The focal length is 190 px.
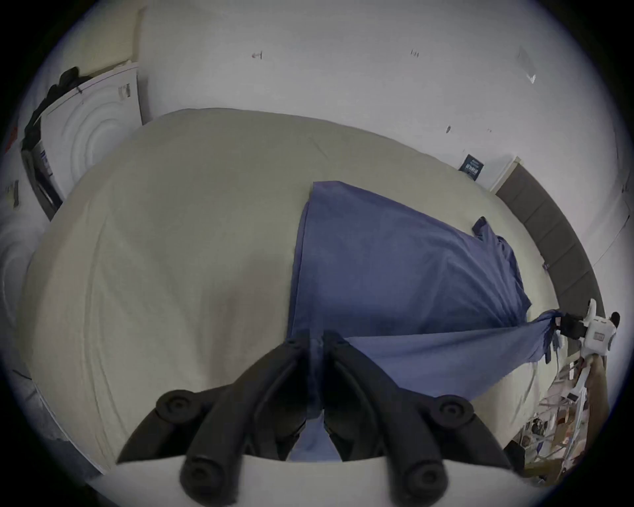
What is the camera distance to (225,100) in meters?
0.608

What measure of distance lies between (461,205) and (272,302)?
63.9 cm

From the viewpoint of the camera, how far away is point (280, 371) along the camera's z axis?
69 millimetres

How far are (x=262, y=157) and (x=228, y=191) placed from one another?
139mm

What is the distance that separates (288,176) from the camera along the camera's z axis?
338 mm

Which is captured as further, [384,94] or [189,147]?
[384,94]

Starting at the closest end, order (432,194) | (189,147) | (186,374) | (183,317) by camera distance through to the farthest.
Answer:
(186,374) → (183,317) → (189,147) → (432,194)

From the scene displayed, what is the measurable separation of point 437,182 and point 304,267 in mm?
598

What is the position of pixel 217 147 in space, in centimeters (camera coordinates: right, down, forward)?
(-24.4, -26.1, 36.7)

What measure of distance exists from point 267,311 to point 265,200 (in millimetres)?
177

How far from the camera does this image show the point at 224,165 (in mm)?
324

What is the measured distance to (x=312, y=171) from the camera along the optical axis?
368 mm

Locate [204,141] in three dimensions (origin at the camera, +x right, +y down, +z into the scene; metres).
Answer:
(-0.301, -0.302, 0.383)

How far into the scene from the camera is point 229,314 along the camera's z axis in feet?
0.590

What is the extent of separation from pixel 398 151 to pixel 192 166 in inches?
27.67

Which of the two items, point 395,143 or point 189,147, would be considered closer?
point 189,147

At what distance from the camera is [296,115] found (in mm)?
699

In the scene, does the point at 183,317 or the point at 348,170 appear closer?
the point at 183,317

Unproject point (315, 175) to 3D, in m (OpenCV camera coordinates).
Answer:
(-0.004, -0.161, 0.360)

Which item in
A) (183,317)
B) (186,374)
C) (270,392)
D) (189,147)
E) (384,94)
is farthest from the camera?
(384,94)

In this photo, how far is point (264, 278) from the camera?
0.698ft

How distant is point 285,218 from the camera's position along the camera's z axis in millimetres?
273

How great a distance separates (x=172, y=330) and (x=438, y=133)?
3.929 feet
